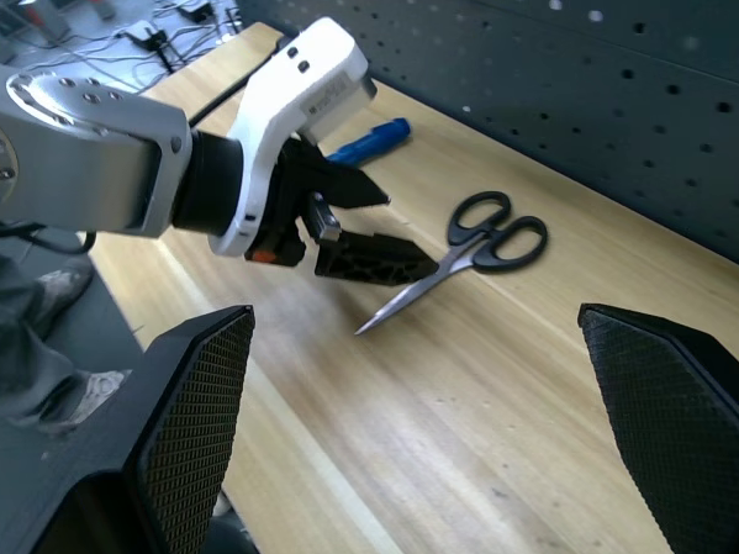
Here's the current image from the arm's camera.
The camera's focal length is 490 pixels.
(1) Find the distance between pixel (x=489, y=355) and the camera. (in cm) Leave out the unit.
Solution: 27.7
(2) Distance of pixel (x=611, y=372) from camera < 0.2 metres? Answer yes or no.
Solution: Yes.
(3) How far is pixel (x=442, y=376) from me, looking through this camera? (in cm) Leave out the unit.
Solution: 27.7
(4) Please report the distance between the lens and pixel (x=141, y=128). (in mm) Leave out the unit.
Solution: 210
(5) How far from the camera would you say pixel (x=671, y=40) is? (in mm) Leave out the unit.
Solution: 224
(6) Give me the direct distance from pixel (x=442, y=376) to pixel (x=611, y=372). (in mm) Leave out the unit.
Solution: 188
